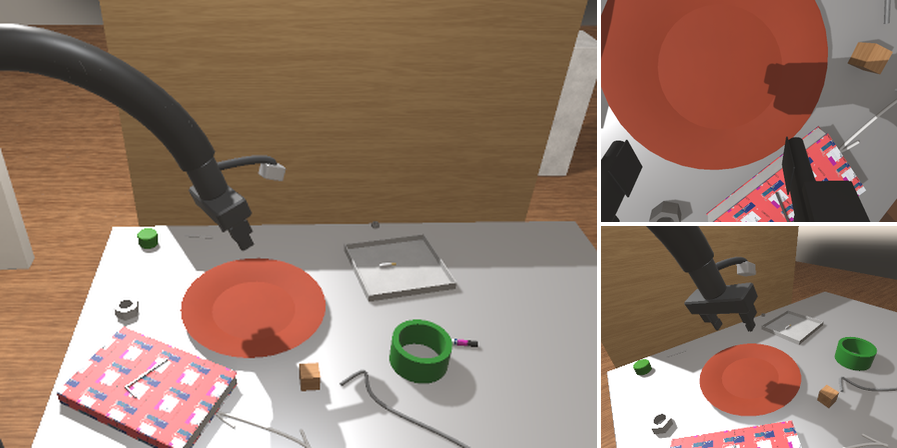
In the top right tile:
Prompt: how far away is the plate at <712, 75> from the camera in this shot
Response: 24.4 centimeters.

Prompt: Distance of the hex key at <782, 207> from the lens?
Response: 32.0 centimeters.

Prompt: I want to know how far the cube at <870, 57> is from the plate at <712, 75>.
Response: 19.7 centimeters.

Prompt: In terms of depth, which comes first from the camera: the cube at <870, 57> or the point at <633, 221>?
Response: The cube at <870, 57>.

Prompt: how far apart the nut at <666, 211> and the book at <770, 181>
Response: 15.5 centimeters.

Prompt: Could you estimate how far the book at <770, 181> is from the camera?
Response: 30.0 centimeters.

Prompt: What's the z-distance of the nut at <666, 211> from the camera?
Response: 28.3 centimeters.

